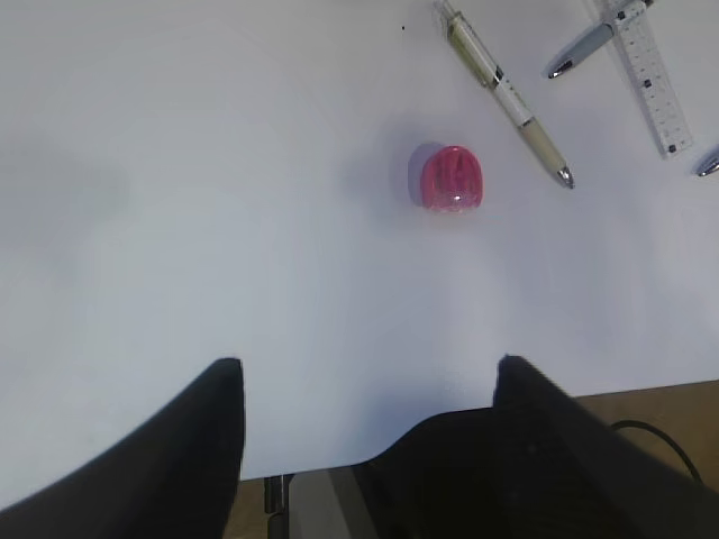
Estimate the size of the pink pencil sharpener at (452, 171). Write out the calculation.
Real size ≈ 4.1 cm
Edge pixels: (452, 146), (452, 211)
Size in pixels = 211 − 146 = 65 px
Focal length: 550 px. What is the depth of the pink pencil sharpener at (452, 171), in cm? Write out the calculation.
Distance = focal length × real size ÷ size in pixels = 550 × 4.1 ÷ 65 = 34.7 cm
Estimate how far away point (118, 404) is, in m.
0.318
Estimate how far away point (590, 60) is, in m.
0.386
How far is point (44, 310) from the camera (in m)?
0.312
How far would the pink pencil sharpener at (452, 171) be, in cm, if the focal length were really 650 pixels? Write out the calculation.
Distance = focal length × real size ÷ size in pixels = 650 × 4.1 ÷ 65 = 41.0 cm
